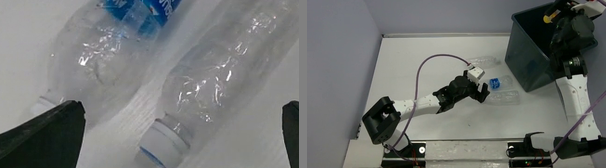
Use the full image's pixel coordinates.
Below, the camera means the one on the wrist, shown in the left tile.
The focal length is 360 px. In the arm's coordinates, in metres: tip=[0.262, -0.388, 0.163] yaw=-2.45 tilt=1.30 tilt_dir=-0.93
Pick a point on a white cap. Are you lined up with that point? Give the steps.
White cap: pixel (166, 142)
Going straight down, the gripper lands at: (160, 157)
Error right in the image ~ 0.005 m
Error up in the image ~ 0.010 m
Image right, in the arm's axes = (cos(yaw), sin(yaw)) = (cos(-2.45), sin(-2.45)) = (-0.770, -0.638)
Image up, in the arm's axes = (-sin(yaw), cos(yaw)) = (0.638, -0.770)
Move = error right * image right + error up * image up = 0.005 * (-0.770, -0.638) + 0.010 * (0.638, -0.770) = (0.003, -0.011) m
Target = tip + move = (0.262, -0.388) + (0.003, -0.011) = (0.265, -0.399) m
Length of the move = sqrt(0.003**2 + (-0.011)**2) = 0.011 m
Lined up (within 0.02 m)? 0.011 < 0.02, so yes
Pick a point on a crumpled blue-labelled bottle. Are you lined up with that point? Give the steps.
Crumpled blue-labelled bottle: pixel (130, 17)
Going straight down, the gripper lands at: (160, 157)
Error right in the image ~ -0.027 m
Error up in the image ~ 0.094 m
Image right, in the arm's axes = (cos(yaw), sin(yaw)) = (cos(-2.45), sin(-2.45)) = (-0.770, -0.638)
Image up, in the arm's axes = (-sin(yaw), cos(yaw)) = (0.638, -0.770)
Move = error right * image right + error up * image up = -0.027 * (-0.770, -0.638) + 0.094 * (0.638, -0.770) = (0.081, -0.055) m
Target = tip + move = (0.262, -0.388) + (0.081, -0.055) = (0.343, -0.443) m
Length of the move = sqrt(0.081**2 + (-0.055)**2) = 0.098 m
Lined up (within 0.02 m)? 0.098 >= 0.02, so no
